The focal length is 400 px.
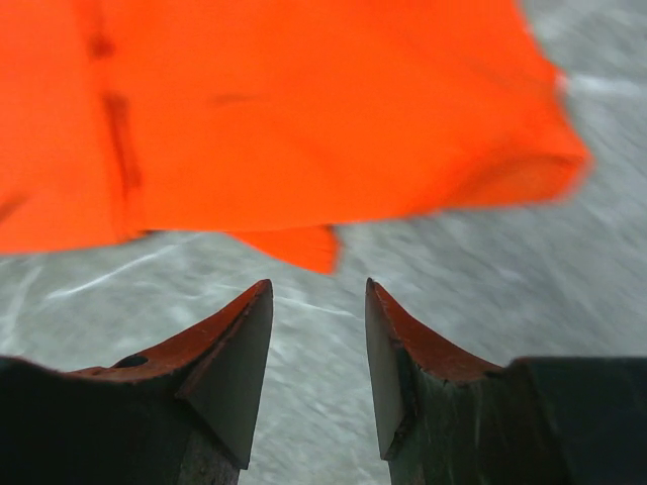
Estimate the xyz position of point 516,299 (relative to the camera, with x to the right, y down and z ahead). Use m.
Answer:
(0.112, 0.036, 0.239)

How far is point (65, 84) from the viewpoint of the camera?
7.92 inches

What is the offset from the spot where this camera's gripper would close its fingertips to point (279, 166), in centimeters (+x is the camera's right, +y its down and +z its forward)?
(-2.2, -5.7, 5.9)

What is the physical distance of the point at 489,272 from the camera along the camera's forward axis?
0.774ft

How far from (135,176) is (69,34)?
0.074 meters

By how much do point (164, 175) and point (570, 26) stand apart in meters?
0.222

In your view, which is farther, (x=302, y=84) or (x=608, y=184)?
(x=608, y=184)

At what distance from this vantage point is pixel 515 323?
245 mm

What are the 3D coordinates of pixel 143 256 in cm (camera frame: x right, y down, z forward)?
(-12.7, 1.1, 26.6)

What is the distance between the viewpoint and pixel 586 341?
0.242m

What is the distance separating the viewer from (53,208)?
0.232 m

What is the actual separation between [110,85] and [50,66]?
3.0cm

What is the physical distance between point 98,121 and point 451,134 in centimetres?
18.2

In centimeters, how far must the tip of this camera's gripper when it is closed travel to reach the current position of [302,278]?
10.6

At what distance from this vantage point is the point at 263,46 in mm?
171

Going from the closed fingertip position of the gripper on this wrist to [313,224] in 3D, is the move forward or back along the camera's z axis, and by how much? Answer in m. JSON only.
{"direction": "forward", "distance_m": 0.064}

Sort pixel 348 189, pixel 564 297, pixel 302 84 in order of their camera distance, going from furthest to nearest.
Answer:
1. pixel 564 297
2. pixel 348 189
3. pixel 302 84

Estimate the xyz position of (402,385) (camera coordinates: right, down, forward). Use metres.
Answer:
(0.013, 0.026, 0.070)

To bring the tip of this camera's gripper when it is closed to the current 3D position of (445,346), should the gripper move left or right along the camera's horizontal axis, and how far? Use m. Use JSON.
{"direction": "right", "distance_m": 0.030}

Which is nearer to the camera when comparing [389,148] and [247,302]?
[247,302]

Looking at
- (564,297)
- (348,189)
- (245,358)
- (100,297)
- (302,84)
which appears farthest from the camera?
(100,297)

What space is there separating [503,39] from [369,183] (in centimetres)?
9.2

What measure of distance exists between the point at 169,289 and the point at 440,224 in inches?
7.24

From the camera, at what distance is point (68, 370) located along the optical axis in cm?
31.1

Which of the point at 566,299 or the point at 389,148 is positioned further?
the point at 566,299

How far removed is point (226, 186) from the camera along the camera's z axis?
8.54 inches

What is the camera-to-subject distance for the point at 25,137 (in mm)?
215
